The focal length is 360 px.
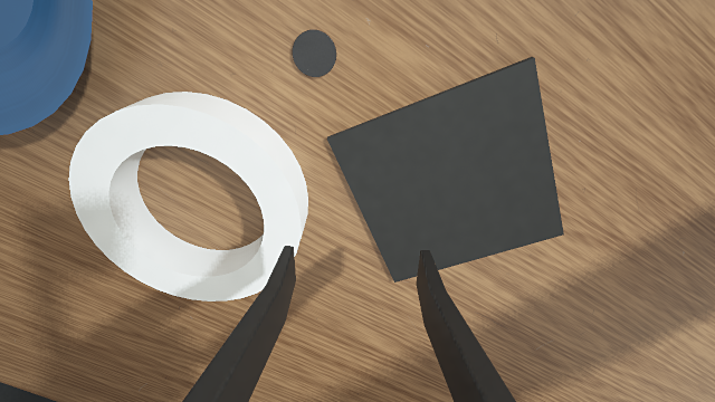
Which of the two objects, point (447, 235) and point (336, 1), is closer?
point (336, 1)

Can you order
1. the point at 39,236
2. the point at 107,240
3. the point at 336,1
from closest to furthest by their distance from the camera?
the point at 336,1 → the point at 107,240 → the point at 39,236

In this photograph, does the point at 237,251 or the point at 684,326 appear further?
the point at 684,326

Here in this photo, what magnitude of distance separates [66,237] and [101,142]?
0.097 meters

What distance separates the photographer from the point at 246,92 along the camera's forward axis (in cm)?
17.0

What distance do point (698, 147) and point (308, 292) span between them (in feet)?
0.733

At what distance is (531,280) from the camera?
8.67 inches

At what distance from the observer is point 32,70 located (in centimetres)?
15.6

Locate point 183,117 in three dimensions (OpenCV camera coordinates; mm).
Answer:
(-74, -36, 153)

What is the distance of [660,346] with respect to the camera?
24.4cm

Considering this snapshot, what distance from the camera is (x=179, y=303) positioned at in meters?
0.240

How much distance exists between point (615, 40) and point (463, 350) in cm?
14.6

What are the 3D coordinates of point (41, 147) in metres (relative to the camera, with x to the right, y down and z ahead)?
(-0.166, -0.028, 0.188)

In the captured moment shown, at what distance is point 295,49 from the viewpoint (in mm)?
158

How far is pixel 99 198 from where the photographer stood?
0.571 feet

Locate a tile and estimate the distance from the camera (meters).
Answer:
(456, 172), 0.183 meters

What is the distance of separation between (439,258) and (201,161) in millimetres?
143

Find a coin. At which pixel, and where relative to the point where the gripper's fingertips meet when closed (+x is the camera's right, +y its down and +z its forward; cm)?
[314,53], offset (-1.9, -9.4, 0.3)

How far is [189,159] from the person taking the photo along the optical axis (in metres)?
0.188
